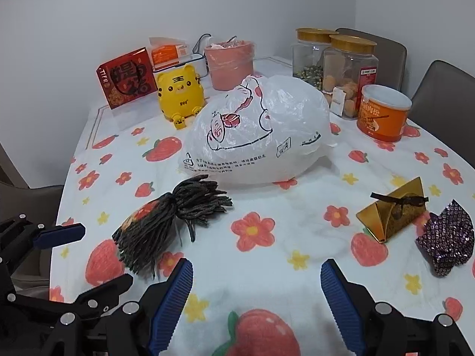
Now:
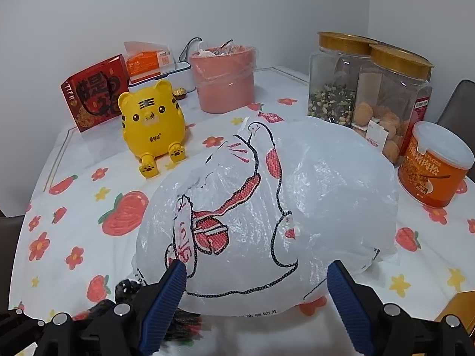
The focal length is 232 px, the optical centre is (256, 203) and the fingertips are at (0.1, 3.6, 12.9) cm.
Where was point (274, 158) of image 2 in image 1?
[258, 89]
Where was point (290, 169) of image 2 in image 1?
[266, 93]
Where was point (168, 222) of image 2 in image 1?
[207, 123]
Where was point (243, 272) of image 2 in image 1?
[248, 131]
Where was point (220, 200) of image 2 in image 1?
[234, 108]
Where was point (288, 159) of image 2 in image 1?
[265, 89]
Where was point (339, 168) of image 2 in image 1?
[290, 92]
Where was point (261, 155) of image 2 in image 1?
[252, 90]
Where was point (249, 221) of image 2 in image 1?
[245, 113]
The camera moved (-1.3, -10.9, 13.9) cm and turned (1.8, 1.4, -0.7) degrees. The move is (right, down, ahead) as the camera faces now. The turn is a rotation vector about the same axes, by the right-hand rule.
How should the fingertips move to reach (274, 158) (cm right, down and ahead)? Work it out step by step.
Match in image 1: (258, 89)
Lens distortion: too large to triangulate
Depth ≈ 13.0 cm
Right of the camera = (x - centre x) · depth / focal length = (274 - 256) · 13.0 / 232 = 1.0 cm
Down from the camera = (y - centre y) · depth / focal length = (158 - 203) · 13.0 / 232 = -2.5 cm
Offset = (right, down, depth) - fingertips = (1.0, -2.5, 13.0) - (0.1, 3.6, 12.9) = (0.9, -6.1, 0.1) cm
Is that point where the fingertips would close? no
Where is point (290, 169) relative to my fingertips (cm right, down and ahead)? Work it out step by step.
Match in image 1: (266, 93)
Lens distortion: too large to triangulate
Depth ≈ 12.7 cm
Right of the camera = (x - centre x) · depth / focal length = (290 - 256) · 12.7 / 232 = 1.9 cm
Down from the camera = (y - centre y) · depth / focal length = (169 - 203) · 12.7 / 232 = -1.9 cm
Offset = (right, down, depth) - fingertips = (1.9, -1.9, 12.7) - (0.1, 3.6, 12.9) = (1.8, -5.5, -0.2) cm
Is that point where the fingertips would close? no
